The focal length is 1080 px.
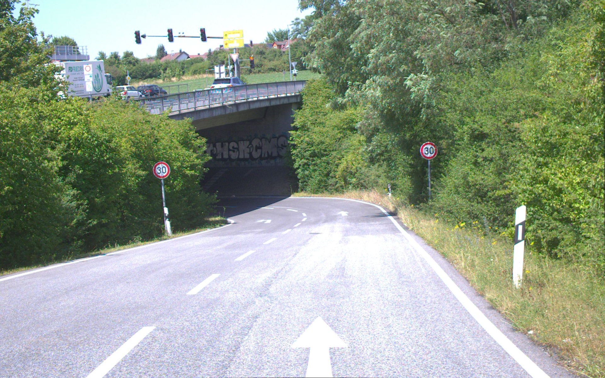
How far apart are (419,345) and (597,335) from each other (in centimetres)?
167

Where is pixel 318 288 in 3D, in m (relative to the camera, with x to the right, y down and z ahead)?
(0.24, 1.37, 14.50)

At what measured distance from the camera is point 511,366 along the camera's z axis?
27.9 ft

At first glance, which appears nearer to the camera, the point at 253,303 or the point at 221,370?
the point at 221,370

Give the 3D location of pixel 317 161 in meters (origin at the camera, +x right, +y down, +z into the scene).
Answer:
(1.12, -1.51, 70.48)

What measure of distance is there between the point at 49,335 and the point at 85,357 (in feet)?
4.45

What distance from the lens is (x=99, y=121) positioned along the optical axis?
3286cm

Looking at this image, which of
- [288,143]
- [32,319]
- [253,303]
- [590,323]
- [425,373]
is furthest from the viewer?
[288,143]

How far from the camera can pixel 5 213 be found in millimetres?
21010

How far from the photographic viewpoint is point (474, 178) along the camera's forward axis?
934 inches

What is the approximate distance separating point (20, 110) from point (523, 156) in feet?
33.6

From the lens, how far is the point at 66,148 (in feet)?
87.7

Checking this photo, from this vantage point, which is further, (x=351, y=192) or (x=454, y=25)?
(x=351, y=192)

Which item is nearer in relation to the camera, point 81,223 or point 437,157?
point 81,223

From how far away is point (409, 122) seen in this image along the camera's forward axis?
124 feet

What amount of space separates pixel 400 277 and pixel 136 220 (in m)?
21.6

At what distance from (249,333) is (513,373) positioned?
2.95 meters

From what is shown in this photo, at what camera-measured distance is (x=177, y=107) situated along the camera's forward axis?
4913 centimetres

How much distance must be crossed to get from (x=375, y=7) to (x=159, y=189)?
1078 centimetres

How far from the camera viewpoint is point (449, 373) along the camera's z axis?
8219 millimetres

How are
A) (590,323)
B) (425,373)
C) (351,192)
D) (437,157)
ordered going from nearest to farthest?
1. (425,373)
2. (590,323)
3. (437,157)
4. (351,192)

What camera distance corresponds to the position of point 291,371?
8432mm

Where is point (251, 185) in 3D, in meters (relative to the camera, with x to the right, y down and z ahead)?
(-3.46, 0.01, 76.47)
